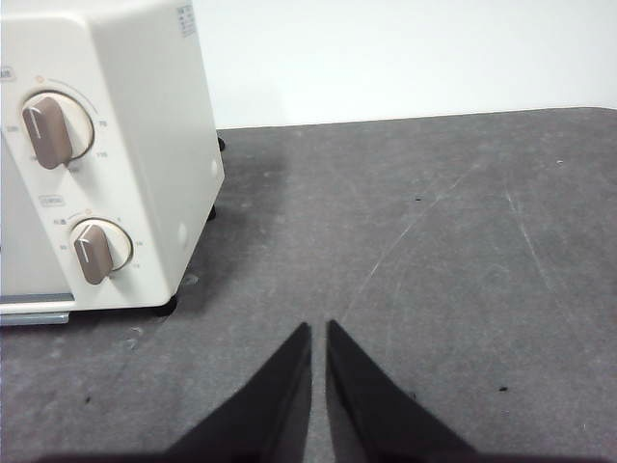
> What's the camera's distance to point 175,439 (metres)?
0.239 m
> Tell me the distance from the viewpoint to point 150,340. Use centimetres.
30.6 cm
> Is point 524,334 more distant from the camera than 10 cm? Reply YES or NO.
YES
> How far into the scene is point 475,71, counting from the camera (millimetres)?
683 mm
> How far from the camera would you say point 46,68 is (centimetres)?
21.4 cm
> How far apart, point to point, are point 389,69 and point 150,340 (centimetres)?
54.7 cm
